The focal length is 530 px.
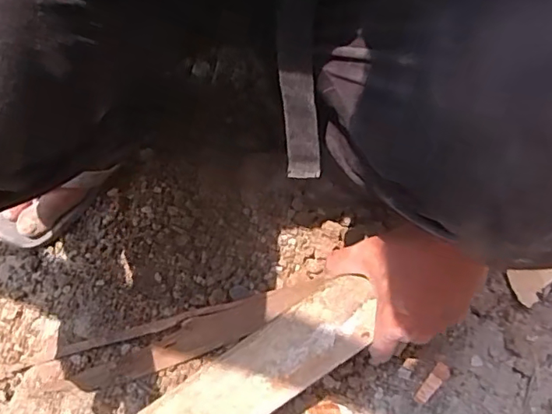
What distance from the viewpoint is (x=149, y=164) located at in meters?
0.621

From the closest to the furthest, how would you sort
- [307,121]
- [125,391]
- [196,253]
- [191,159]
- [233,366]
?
1. [307,121]
2. [233,366]
3. [125,391]
4. [196,253]
5. [191,159]

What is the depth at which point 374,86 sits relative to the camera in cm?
29.0

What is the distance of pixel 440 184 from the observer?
261 mm

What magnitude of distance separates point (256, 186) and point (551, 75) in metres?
0.389

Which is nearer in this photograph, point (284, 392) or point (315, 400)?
point (284, 392)

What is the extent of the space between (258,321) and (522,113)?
0.367m

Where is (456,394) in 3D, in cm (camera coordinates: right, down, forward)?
(18.0, 18.7, 52.8)

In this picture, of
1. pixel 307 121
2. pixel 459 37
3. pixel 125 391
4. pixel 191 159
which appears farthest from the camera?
pixel 191 159

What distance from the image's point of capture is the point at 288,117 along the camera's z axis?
37.1 centimetres

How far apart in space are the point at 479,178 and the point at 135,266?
0.412 metres

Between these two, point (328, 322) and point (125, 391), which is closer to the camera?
point (328, 322)

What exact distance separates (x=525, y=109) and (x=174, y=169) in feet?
1.467

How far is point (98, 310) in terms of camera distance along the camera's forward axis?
1.771ft

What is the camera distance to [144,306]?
21.31 inches

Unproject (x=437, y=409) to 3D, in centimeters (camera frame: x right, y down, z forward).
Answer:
(16.0, 20.2, 52.5)

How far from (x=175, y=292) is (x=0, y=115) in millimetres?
349

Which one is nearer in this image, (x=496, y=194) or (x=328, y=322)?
(x=496, y=194)

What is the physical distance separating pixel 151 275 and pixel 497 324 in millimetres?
370

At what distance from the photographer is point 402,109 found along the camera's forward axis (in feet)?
0.909

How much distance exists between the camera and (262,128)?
62.8 centimetres

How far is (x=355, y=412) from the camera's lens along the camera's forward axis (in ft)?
1.756

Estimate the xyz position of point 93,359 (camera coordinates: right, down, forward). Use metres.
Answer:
(-0.182, 0.153, 0.520)
